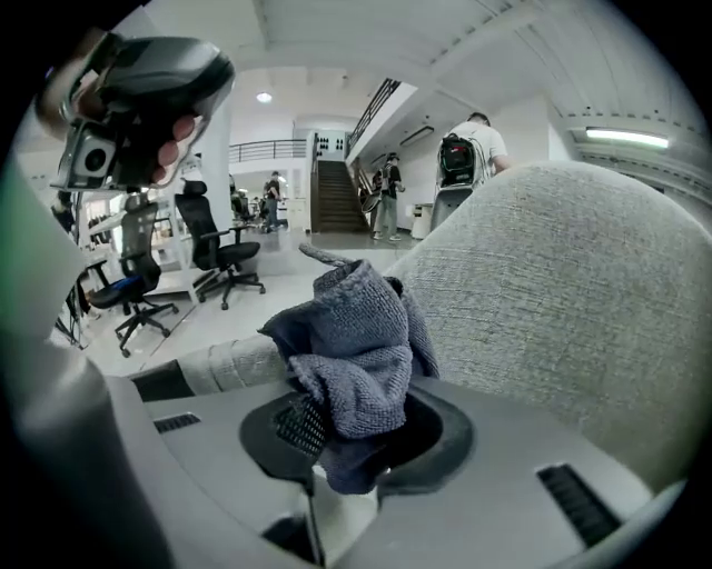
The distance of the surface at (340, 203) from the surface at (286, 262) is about 10.7 ft.
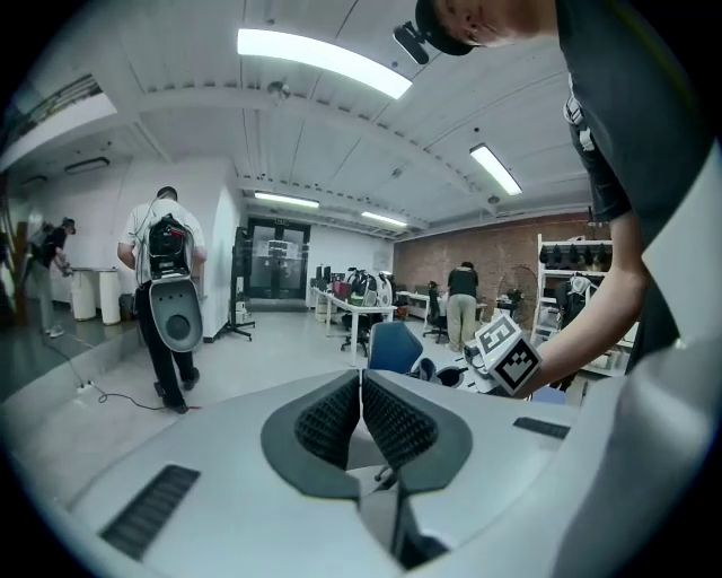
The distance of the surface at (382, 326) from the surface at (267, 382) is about 4.7 ft.
